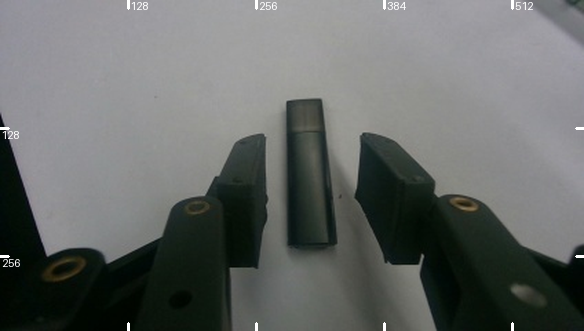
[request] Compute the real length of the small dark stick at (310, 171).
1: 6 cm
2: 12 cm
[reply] 1: 6 cm
